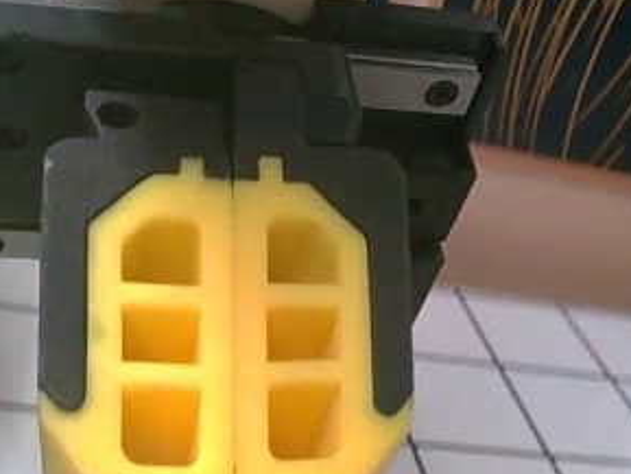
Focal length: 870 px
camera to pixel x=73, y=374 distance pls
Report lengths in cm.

The depth is 10.7 cm.

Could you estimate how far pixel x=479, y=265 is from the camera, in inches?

It's about 31.8 in away.

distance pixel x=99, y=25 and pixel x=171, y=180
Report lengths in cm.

That's roughly 3.0 cm.

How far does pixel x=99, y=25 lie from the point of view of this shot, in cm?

Roughly 13.3 cm from the viewpoint.

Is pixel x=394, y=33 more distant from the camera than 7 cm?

Yes.

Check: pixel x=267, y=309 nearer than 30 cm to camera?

Yes.

